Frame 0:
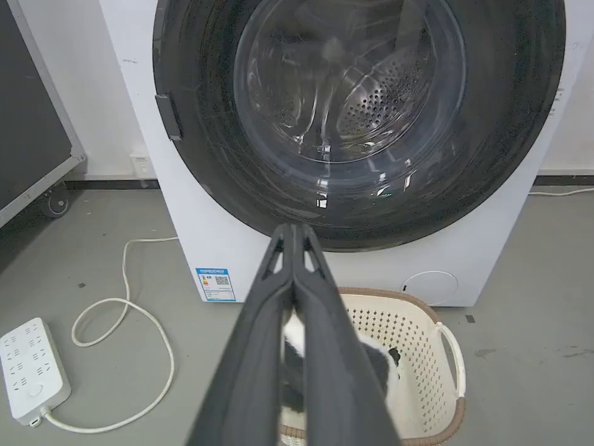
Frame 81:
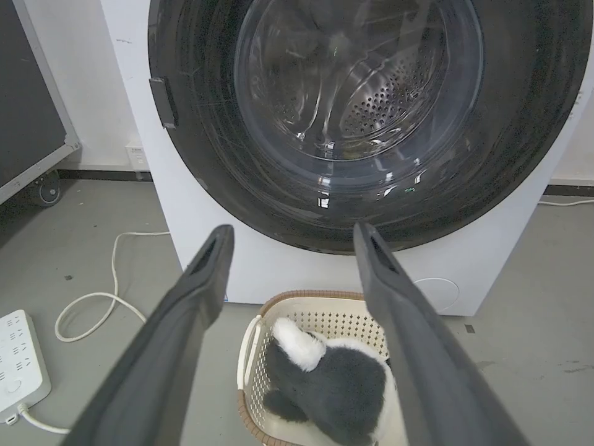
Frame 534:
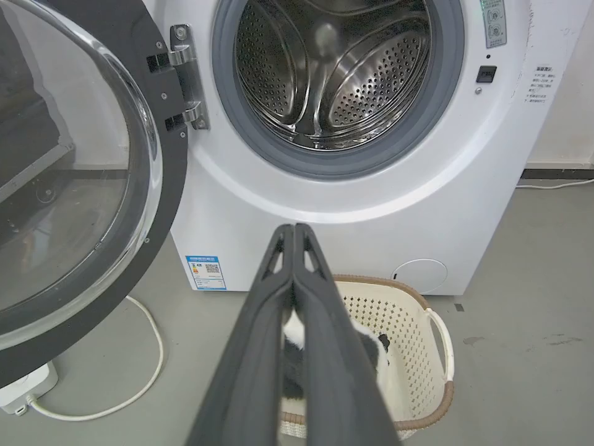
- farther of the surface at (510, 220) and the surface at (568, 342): surface at (510, 220)
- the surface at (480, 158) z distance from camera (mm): 444
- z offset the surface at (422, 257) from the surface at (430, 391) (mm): 148
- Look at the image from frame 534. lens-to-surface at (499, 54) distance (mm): 373
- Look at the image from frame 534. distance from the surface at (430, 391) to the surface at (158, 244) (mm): 447
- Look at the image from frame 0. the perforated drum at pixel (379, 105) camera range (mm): 437
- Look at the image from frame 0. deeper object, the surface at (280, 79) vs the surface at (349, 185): surface at (349, 185)
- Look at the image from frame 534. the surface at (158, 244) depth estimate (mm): 436
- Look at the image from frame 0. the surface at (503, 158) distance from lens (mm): 382
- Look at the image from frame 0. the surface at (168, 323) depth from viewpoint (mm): 693
